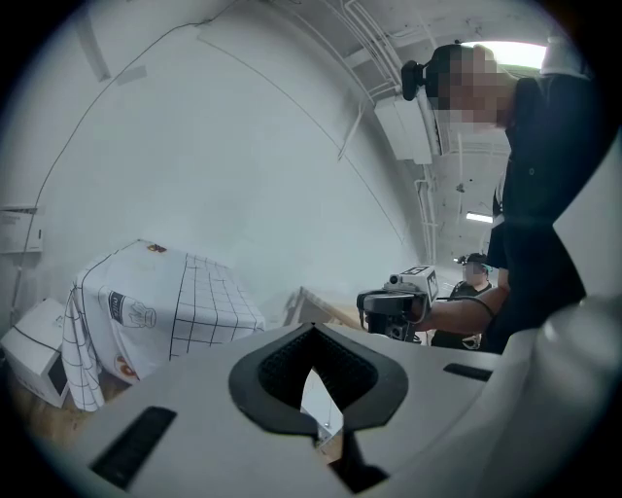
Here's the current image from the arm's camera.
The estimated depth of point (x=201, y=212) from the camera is 75 centimetres.
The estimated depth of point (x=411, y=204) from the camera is 284 centimetres.
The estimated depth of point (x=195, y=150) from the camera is 63 centimetres.
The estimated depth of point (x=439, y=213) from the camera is 309 centimetres.
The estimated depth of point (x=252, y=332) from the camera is 45 centimetres.
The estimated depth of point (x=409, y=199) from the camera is 272 centimetres.
